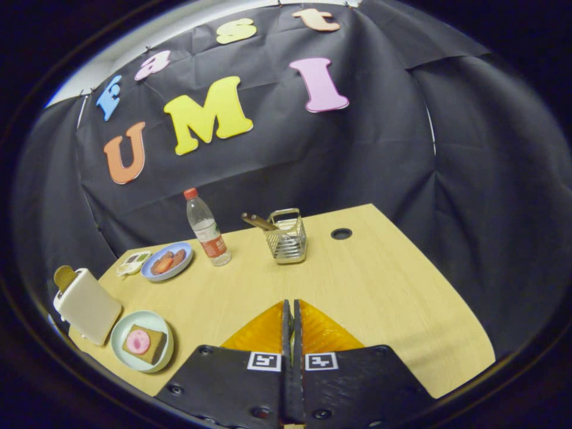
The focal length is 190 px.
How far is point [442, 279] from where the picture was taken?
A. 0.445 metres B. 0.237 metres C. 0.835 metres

B

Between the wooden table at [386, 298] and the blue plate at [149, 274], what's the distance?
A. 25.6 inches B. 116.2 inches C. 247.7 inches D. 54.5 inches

A

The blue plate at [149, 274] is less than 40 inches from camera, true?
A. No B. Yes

B

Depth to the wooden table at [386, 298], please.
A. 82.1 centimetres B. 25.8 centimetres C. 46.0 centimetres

B

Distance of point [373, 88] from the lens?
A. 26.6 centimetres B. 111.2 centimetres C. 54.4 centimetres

C

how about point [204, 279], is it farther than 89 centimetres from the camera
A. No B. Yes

A

